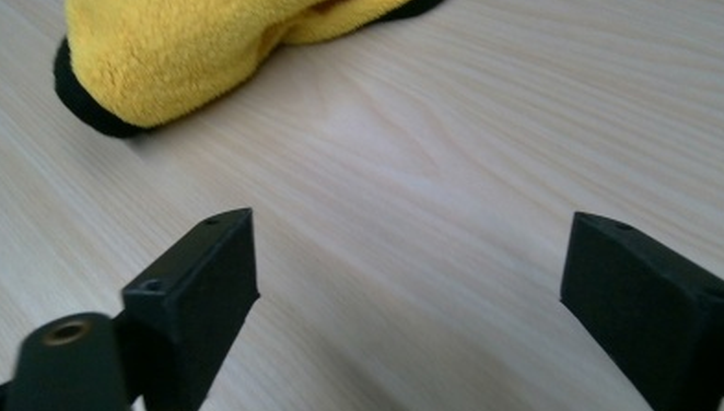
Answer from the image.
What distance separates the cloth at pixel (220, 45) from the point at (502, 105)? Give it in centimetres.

12.0cm

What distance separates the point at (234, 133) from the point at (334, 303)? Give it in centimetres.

8.8cm

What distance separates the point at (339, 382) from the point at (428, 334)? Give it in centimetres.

3.1cm

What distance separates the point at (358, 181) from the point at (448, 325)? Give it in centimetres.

6.4cm

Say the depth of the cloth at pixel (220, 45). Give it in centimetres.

15.7cm

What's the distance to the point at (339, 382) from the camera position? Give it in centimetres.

12.2cm

